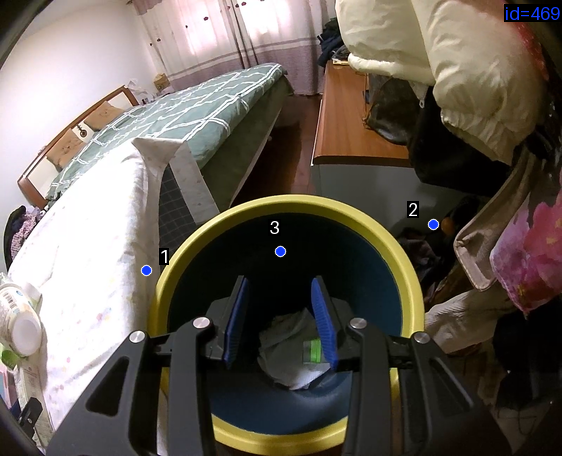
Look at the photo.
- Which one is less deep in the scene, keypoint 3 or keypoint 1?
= keypoint 1
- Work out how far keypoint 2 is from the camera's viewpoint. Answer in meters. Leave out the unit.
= 0.536
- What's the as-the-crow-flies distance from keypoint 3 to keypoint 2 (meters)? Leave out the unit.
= 0.549
